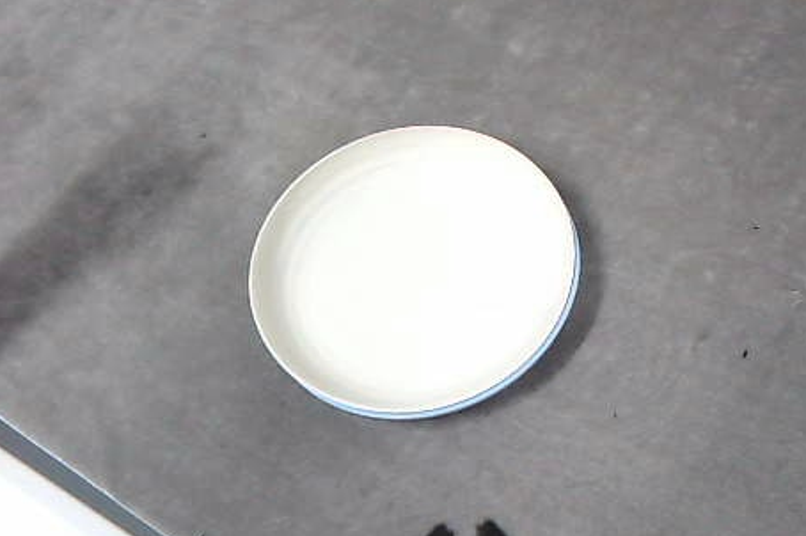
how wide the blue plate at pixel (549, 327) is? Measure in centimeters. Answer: approx. 20.1 centimeters
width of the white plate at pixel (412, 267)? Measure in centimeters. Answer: approx. 20.1 centimeters
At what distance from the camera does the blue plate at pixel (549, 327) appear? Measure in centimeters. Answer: approx. 46.3 centimeters
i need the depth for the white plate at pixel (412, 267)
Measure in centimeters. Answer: approx. 51.0 centimeters
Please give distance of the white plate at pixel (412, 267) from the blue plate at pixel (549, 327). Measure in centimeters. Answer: approx. 10.3 centimeters
